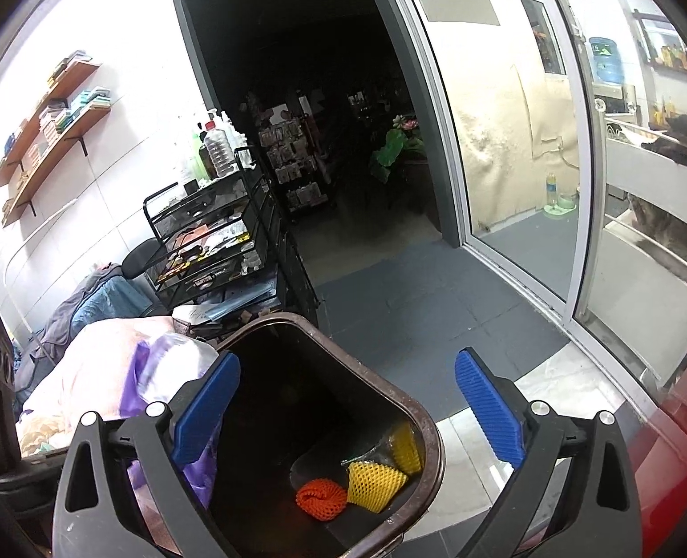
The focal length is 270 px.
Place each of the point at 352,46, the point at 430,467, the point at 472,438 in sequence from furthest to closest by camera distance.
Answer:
the point at 352,46 > the point at 472,438 > the point at 430,467

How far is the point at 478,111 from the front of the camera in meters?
1.108

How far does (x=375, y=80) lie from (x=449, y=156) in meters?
1.717

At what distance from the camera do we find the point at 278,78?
216.4cm

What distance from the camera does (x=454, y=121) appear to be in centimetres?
112.2

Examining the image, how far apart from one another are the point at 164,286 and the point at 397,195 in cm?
235.5

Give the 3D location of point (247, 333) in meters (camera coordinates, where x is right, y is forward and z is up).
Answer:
(-0.128, 0.345, -0.072)

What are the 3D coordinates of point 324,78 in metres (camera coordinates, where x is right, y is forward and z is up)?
(-0.205, 2.236, 2.030)

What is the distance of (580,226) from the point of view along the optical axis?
58.5cm

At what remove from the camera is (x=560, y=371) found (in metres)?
0.685

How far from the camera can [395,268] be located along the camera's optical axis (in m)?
1.586

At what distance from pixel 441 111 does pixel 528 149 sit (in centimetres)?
68.1

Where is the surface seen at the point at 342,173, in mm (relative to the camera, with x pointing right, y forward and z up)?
(-16, 3213, 1305)

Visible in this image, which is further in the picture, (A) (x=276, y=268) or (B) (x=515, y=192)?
(B) (x=515, y=192)

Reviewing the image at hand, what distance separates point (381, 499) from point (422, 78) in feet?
5.008

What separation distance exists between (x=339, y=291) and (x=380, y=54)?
2374 mm

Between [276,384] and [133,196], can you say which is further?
[133,196]

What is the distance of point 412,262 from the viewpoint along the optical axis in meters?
1.575

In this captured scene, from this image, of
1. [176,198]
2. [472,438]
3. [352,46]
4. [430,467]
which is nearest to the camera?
[430,467]

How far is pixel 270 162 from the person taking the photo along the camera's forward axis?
2.881 m

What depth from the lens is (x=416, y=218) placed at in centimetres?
206.7

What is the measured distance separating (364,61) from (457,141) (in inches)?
70.74

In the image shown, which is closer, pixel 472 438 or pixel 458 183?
pixel 472 438
